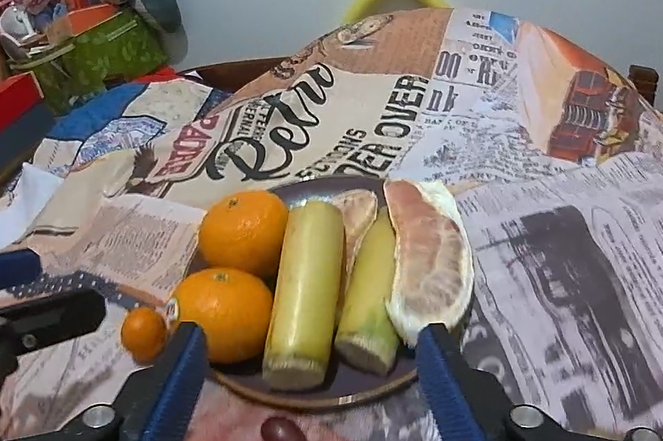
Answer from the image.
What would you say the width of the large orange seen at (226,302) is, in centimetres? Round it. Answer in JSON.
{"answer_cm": 5}
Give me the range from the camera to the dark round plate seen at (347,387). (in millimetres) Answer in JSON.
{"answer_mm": 222}
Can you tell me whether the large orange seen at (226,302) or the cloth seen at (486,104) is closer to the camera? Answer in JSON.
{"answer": "large orange"}
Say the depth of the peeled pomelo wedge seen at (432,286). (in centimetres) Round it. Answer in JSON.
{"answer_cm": 23}
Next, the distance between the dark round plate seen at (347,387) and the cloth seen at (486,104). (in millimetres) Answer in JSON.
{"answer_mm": 404}
